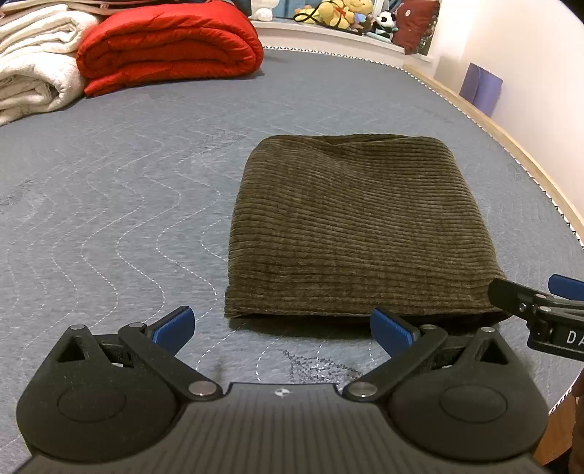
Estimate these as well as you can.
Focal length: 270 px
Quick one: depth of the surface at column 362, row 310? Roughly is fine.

Roughly 7 in from the viewpoint.

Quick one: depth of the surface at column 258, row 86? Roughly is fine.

Roughly 26 in from the viewpoint.

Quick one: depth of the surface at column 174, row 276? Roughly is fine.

Roughly 10 in from the viewpoint.

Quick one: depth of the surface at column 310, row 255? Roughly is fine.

Roughly 7 in from the viewpoint.

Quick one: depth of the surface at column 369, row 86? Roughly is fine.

Roughly 32 in from the viewpoint.

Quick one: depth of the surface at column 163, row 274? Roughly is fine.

Roughly 10 in from the viewpoint.

